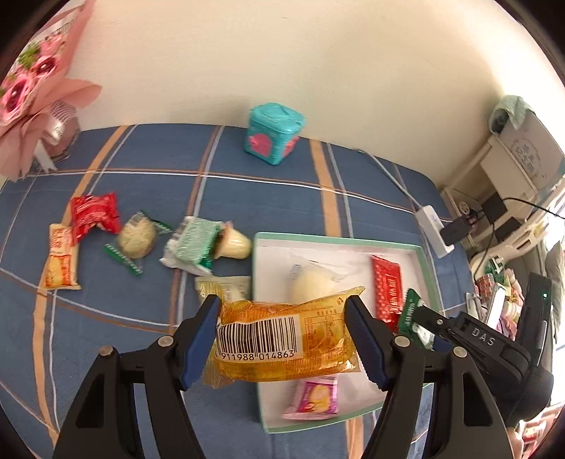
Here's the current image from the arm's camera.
- please estimate depth for the spot at pixel (194,280)
A: 24 centimeters
B: 14 centimeters
- A
- please estimate depth for the spot at pixel (173,327)
A: 36 centimeters
B: 12 centimeters
C: 21 centimeters
D: 61 centimeters
- C
- please estimate depth for the spot at pixel (200,358)
A: 20 centimeters
B: 8 centimeters
C: 12 centimeters
D: 31 centimeters
- B
- please estimate depth for the spot at pixel (184,358)
A: 7 centimeters
B: 2 centimeters
C: 1 centimeter
D: 3 centimeters
- A
